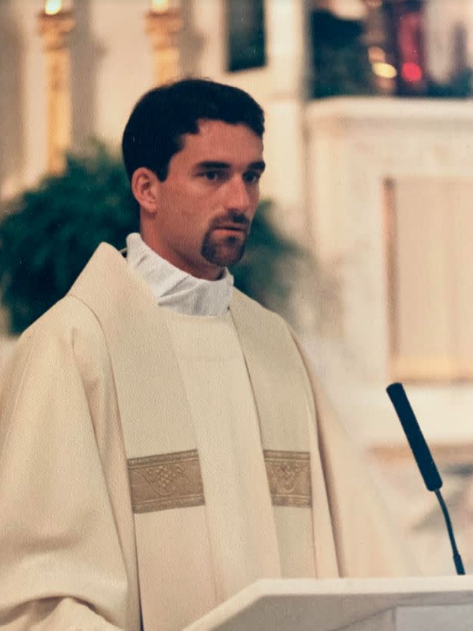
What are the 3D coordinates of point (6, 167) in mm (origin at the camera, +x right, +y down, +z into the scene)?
(-768, -494, 9649)

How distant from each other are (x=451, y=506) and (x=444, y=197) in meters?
1.26

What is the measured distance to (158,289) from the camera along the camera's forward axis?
5996mm

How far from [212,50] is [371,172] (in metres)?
1.35

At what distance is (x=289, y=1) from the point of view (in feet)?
35.7

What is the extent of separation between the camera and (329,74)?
11360mm

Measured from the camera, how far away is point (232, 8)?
10.5 meters

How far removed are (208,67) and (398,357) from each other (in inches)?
65.8

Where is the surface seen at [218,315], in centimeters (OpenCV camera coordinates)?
(-4, 0, 619)

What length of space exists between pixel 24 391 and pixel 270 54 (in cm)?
525

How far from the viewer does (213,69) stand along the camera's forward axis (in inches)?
397

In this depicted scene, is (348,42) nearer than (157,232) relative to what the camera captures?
No

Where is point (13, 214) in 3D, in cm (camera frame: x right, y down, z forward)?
(-73, -33, 951)

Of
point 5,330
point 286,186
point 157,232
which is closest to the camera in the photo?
point 157,232

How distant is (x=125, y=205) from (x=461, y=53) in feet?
7.26

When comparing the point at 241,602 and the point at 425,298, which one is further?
the point at 425,298

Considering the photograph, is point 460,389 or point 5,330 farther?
point 460,389

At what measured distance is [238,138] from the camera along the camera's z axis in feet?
19.7

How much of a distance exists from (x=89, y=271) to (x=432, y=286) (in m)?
5.37

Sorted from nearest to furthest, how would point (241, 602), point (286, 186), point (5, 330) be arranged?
point (241, 602) < point (5, 330) < point (286, 186)

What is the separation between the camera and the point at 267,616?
418 centimetres

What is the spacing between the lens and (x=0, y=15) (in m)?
9.88

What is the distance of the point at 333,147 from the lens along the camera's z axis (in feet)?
37.0
